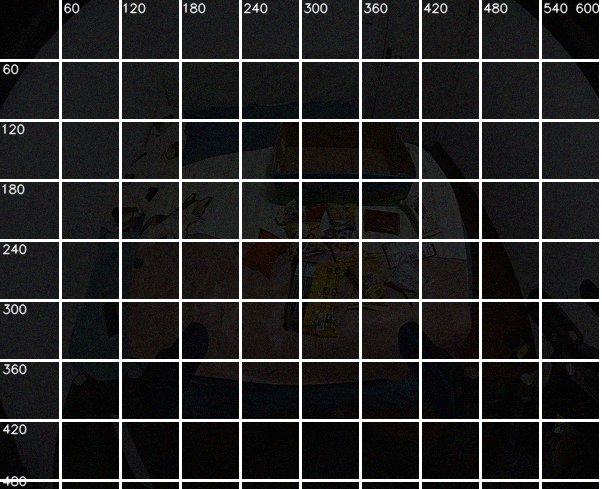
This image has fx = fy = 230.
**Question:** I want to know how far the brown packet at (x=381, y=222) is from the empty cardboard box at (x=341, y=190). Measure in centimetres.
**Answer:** Approximately 11.3 centimetres.

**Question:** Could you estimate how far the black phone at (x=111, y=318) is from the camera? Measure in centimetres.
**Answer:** Approximately 67.3 centimetres.

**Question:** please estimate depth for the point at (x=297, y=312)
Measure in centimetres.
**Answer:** Approximately 42.1 centimetres.

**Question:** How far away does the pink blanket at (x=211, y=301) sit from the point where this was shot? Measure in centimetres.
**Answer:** Approximately 43.2 centimetres.

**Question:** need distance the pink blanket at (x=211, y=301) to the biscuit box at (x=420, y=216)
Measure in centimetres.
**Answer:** Approximately 49.0 centimetres.

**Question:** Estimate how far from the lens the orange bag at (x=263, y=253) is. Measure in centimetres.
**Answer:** Approximately 46.6 centimetres.

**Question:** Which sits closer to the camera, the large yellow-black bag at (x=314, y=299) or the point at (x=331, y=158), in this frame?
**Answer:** The large yellow-black bag at (x=314, y=299).

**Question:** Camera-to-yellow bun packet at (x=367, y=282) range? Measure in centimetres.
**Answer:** Approximately 42.1 centimetres.

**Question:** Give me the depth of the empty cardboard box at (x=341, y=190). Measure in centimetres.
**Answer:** Approximately 47.4 centimetres.

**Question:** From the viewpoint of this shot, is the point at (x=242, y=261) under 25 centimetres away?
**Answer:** No.

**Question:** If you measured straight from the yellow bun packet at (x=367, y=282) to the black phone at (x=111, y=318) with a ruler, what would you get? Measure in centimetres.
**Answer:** Approximately 96.4 centimetres.

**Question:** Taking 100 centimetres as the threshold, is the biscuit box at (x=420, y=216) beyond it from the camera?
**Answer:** No.

